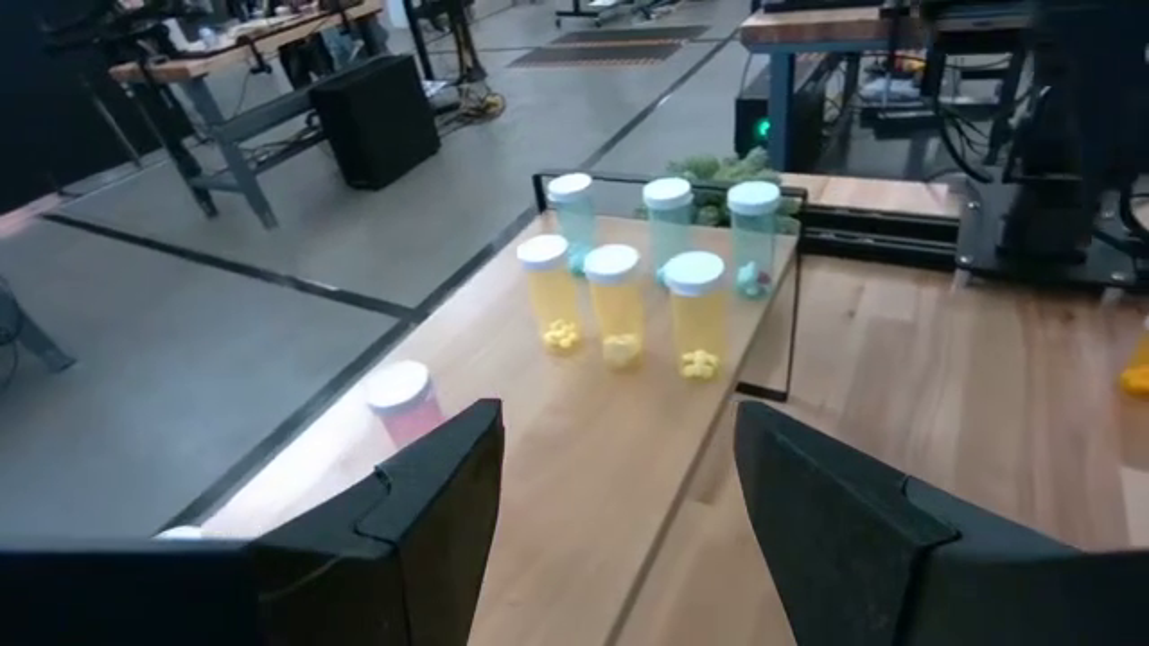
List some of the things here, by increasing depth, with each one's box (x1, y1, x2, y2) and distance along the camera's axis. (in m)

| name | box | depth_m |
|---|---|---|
| pink container with lid | [364, 361, 445, 449] | 0.225 |
| wooden workbench | [206, 176, 1149, 646] | 0.233 |
| yellow container with lid | [664, 251, 729, 380] | 0.260 |
| yellow container with lid | [583, 244, 645, 370] | 0.272 |
| teal container with lid | [727, 181, 781, 298] | 0.301 |
| yellow container with lid | [517, 235, 583, 355] | 0.306 |
| teal container with lid | [643, 178, 695, 285] | 0.324 |
| teal container with lid | [548, 172, 596, 276] | 0.350 |
| green plant | [668, 147, 799, 226] | 0.503 |
| black computer tower | [734, 54, 840, 172] | 2.073 |
| black computer tower | [311, 56, 440, 190] | 3.075 |
| wooden workbench | [110, 0, 381, 83] | 3.078 |

